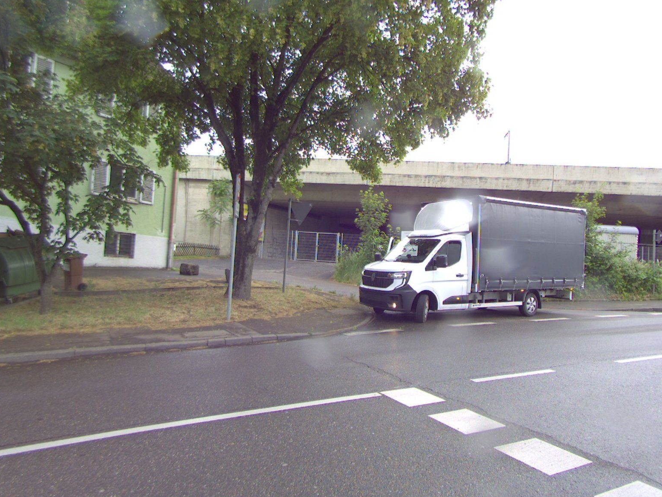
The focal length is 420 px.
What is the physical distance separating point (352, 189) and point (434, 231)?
2221 cm

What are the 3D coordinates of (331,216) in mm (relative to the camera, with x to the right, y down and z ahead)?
(96, -3380, 47319)

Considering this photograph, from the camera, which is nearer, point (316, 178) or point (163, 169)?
point (163, 169)

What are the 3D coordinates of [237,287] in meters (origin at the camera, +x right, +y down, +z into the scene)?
(-2.46, 0.98, 11.06)

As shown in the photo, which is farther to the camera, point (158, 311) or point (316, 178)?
point (316, 178)

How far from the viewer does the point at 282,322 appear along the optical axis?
9.24 m

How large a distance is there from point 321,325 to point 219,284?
4.64 metres

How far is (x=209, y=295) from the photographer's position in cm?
1091

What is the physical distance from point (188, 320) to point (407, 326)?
4.81 m

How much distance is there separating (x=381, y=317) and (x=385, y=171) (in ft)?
68.8

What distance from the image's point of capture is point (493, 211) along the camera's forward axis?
38.5 feet

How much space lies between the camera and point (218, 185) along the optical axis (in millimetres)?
31633

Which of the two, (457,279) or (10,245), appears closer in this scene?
(10,245)

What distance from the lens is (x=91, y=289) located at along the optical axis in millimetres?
10518

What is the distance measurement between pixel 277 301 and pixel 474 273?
5.29 m

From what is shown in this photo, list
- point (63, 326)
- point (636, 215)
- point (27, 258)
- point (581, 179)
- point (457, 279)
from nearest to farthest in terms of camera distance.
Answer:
point (63, 326) < point (27, 258) < point (457, 279) < point (581, 179) < point (636, 215)

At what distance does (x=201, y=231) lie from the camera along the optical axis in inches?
1270

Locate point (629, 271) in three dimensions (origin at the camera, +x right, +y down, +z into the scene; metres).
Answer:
(12.82, 0.96, 18.25)

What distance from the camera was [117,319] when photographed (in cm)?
853

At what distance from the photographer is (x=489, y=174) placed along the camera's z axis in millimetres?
29322

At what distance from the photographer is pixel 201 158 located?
105 feet

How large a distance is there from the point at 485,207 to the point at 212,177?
78.5ft

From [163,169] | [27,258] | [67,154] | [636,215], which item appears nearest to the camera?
[67,154]
